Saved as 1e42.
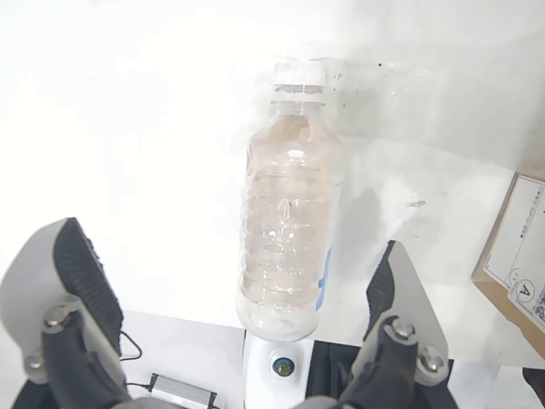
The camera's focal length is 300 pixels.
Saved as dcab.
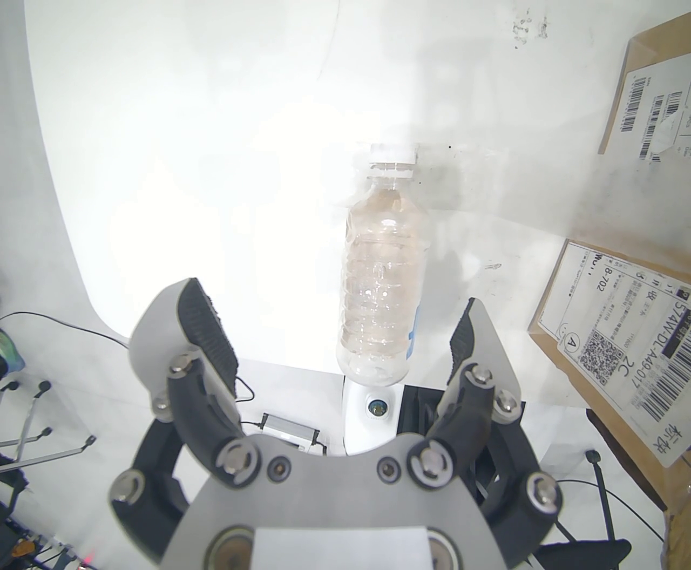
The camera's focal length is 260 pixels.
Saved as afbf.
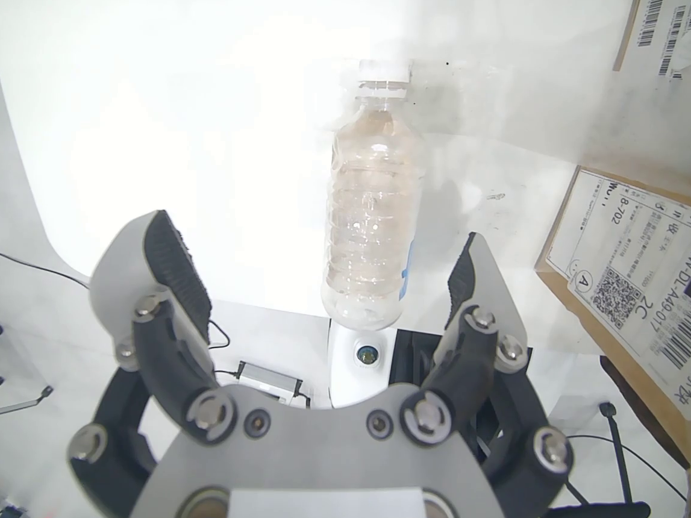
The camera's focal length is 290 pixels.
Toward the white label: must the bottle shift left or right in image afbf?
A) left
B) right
B)
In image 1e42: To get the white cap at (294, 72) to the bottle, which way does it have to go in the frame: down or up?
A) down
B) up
A)
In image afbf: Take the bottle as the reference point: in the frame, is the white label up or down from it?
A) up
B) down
B)
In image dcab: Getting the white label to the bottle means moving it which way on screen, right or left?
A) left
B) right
A)
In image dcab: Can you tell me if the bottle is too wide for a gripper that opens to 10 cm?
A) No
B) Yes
A)
